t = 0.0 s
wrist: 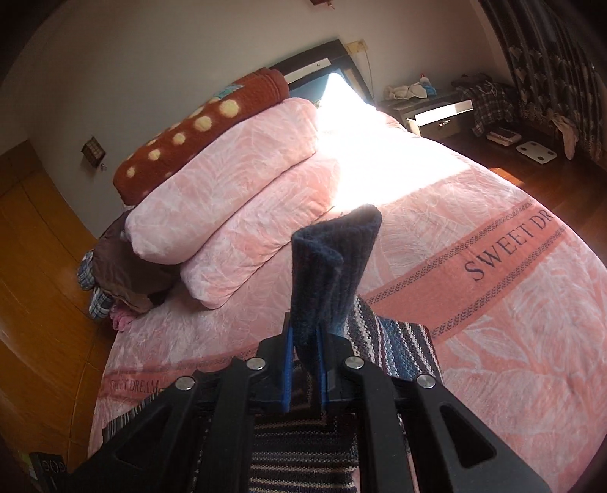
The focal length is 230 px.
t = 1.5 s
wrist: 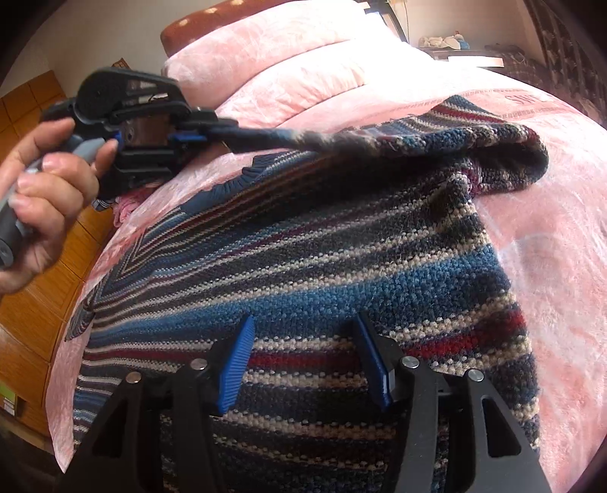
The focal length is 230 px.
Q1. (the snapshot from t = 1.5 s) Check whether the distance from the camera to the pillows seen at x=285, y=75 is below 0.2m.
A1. no

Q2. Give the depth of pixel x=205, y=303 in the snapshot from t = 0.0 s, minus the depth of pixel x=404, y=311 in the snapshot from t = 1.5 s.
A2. 0.441m

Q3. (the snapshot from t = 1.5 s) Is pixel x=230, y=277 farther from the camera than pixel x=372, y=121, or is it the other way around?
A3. pixel x=372, y=121

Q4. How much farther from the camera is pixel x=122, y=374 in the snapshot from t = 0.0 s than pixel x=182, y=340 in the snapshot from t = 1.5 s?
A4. 0.427m

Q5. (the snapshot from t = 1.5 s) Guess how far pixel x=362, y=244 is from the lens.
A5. approximately 0.148m

